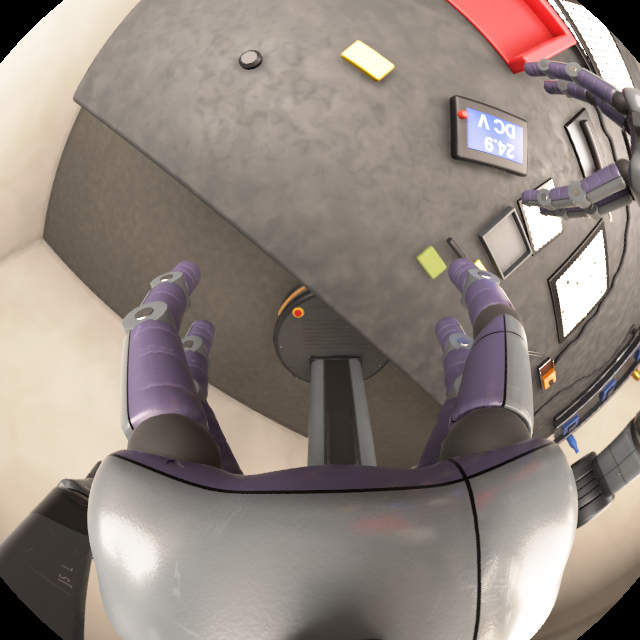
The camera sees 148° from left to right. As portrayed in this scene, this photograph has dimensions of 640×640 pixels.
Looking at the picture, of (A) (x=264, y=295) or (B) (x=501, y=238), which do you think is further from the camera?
(A) (x=264, y=295)

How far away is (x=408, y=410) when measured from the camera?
6.025 feet

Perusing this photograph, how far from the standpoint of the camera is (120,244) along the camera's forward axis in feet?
3.576

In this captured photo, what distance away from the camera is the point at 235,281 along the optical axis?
1243 millimetres

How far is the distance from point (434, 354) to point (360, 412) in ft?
1.501

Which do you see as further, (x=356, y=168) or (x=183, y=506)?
(x=356, y=168)

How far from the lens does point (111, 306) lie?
1318mm

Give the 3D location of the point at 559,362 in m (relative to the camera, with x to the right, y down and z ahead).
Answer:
(0.867, 0.154, 0.585)

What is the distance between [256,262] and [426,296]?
36.70 inches

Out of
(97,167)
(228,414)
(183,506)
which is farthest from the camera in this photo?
(228,414)

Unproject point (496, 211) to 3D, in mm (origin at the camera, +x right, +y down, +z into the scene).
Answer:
(339, -208, 358)

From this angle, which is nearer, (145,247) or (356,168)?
(356,168)

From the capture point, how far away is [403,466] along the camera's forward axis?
248.0 cm

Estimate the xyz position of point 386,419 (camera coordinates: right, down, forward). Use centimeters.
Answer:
(55.4, 82.9, 189.5)

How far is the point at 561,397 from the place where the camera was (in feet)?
2.349

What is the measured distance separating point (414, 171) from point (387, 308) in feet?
0.866

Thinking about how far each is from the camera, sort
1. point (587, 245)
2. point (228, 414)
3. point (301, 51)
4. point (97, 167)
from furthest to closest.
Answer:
point (228, 414) → point (97, 167) → point (587, 245) → point (301, 51)

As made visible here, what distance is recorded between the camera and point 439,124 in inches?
11.21

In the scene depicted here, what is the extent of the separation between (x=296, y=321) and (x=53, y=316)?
1595 millimetres

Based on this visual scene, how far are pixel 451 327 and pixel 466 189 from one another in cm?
35.2

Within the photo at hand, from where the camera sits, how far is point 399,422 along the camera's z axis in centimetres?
192.9

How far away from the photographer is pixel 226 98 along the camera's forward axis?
0.869 feet

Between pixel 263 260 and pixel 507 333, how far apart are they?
1.209m
